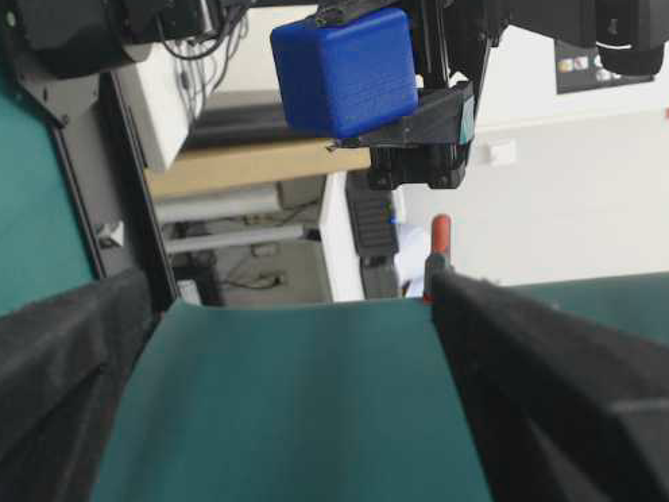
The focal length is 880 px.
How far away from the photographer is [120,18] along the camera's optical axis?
70.6 centimetres

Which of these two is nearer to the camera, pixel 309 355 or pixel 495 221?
pixel 309 355

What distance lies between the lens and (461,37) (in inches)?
16.11

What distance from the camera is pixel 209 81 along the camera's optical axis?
1.338 metres

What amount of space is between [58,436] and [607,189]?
2.504m

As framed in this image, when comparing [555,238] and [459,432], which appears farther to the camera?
[555,238]

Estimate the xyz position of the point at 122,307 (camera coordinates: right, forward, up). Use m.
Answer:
(-0.033, 0.136, -0.009)

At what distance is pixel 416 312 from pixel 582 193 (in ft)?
5.565

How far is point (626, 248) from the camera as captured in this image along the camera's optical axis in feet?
8.296

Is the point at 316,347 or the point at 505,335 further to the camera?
the point at 316,347

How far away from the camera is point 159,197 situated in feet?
7.213

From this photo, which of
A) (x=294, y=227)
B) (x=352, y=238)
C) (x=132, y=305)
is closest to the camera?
(x=132, y=305)

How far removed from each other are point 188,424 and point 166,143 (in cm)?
46.3

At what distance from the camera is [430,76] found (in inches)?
15.63

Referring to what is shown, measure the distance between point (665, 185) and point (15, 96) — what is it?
2.126 metres

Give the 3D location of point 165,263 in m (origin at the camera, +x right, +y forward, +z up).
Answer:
(-0.184, 0.950, -0.014)

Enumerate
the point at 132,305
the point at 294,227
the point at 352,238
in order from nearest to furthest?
the point at 132,305
the point at 294,227
the point at 352,238

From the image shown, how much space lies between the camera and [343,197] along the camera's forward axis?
224.1 cm

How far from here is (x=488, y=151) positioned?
247.5 centimetres

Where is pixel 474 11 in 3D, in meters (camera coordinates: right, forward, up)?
(0.064, 0.405, 0.110)

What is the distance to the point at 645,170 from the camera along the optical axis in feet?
8.067

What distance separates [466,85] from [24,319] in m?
0.300

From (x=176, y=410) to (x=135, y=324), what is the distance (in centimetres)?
68.0
